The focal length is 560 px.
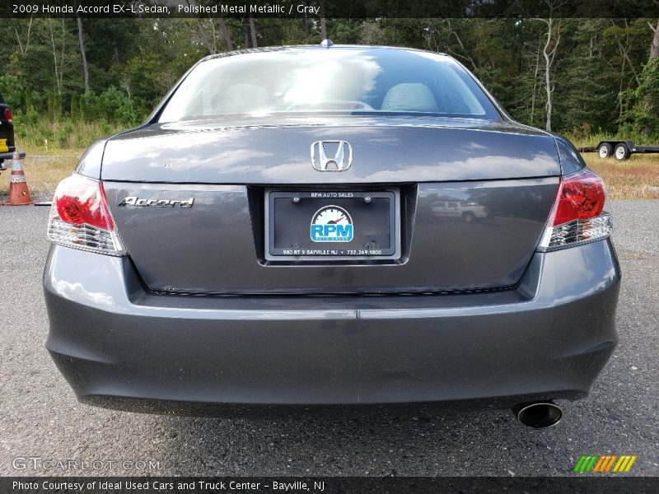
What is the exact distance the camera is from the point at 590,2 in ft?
130

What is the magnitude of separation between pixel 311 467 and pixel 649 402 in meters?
1.62

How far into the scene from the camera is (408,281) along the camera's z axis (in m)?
1.67

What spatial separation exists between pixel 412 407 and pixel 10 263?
15.4ft

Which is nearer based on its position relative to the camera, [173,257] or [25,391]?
[173,257]

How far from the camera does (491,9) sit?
4778 cm

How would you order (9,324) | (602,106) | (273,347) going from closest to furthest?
(273,347) → (9,324) → (602,106)

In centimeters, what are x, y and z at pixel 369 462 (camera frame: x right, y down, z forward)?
(15, 81, 212)

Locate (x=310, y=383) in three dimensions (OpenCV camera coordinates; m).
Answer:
(-0.05, 0.40, 1.64)

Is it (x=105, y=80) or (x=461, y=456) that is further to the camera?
(x=105, y=80)

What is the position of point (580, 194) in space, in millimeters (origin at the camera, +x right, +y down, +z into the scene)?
(788, -164, 1761)

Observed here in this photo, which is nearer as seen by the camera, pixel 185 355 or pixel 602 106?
pixel 185 355

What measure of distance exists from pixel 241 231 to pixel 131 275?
37cm

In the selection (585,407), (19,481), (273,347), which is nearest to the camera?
(273,347)

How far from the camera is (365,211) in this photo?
65.6 inches

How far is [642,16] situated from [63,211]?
43.8 m

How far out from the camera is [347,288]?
1.67 meters

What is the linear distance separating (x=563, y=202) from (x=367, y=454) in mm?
1190

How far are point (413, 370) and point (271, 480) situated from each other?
0.77m

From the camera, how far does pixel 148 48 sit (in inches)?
2458

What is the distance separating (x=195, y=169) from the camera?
5.46 feet

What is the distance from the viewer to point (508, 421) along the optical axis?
2.46 metres

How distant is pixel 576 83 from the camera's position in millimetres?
40750
